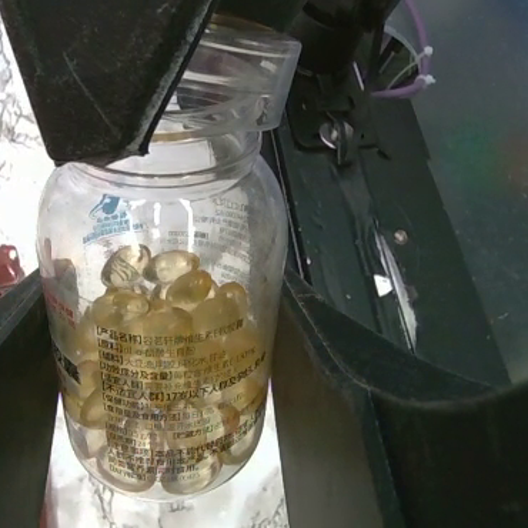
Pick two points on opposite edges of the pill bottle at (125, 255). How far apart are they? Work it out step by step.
Real size ≈ 4.9 cm
Edge pixels: (37, 250), (282, 265)
Apparent size = √((282 − 37)² + (265 − 250)²) = 245 px
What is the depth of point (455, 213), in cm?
43.7
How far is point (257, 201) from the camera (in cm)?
10.7
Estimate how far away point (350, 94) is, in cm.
47.9
